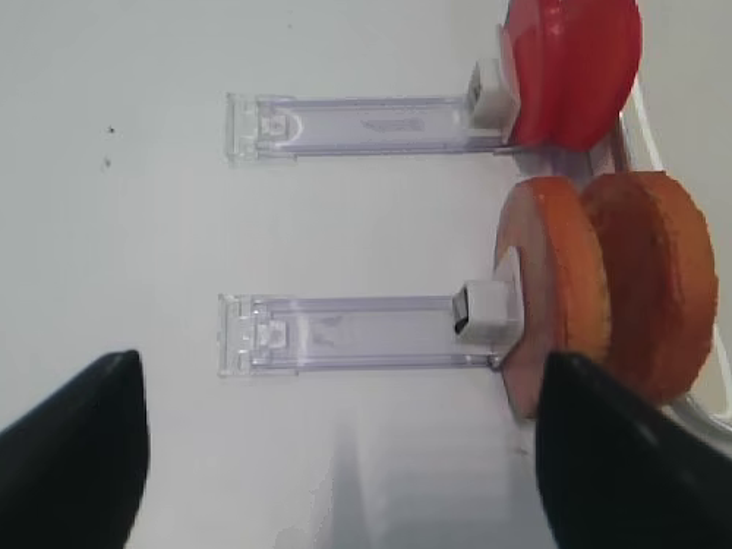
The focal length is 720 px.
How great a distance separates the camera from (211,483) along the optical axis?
1.023 feet

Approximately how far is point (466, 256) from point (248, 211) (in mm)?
111

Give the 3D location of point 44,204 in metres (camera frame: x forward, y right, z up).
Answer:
(0.353, -0.161, 0.035)

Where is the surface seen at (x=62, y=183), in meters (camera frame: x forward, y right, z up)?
(0.357, -0.154, 0.046)

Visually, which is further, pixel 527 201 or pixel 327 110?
pixel 327 110

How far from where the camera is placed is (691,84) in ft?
1.285

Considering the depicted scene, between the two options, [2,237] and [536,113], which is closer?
[536,113]

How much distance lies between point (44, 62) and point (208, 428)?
22.3cm

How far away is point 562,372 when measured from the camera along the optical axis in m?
0.109

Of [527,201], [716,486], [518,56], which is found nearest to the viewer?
[716,486]

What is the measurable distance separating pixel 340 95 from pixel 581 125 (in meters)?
0.129

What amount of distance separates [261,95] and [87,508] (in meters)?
0.312

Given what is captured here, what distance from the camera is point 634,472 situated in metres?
0.088

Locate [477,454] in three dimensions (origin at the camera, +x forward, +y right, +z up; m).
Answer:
(0.321, 0.048, -0.077)

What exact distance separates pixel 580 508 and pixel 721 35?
0.380m

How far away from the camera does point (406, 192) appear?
36.4 cm

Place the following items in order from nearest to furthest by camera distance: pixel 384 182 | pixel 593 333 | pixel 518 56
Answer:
pixel 593 333
pixel 518 56
pixel 384 182

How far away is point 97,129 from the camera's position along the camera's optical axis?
37.0 cm

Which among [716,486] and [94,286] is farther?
[94,286]

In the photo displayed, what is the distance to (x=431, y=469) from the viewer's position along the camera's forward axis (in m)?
0.318

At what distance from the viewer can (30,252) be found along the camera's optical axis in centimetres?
34.4

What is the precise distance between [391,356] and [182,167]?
144mm

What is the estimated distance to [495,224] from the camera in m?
0.360
